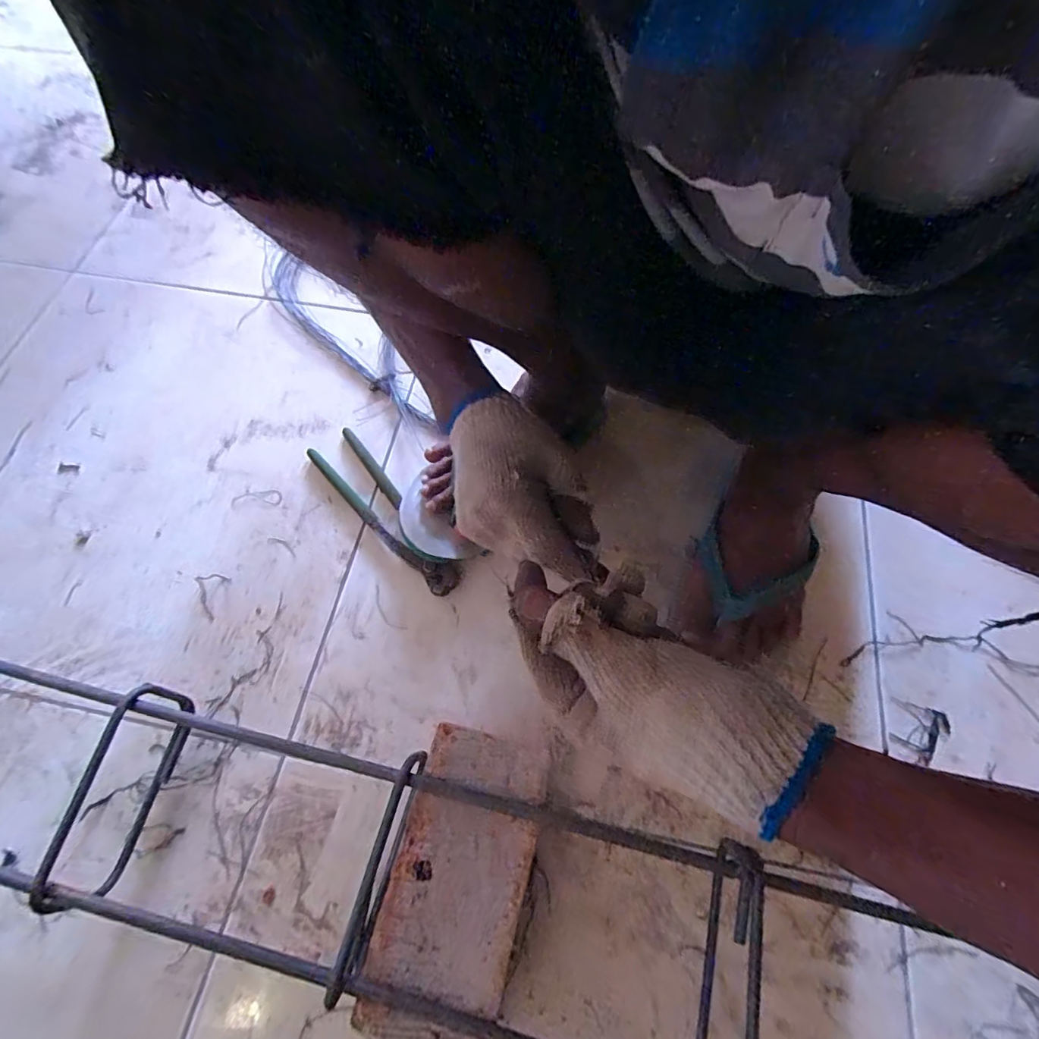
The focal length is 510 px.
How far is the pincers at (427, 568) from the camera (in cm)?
51.9
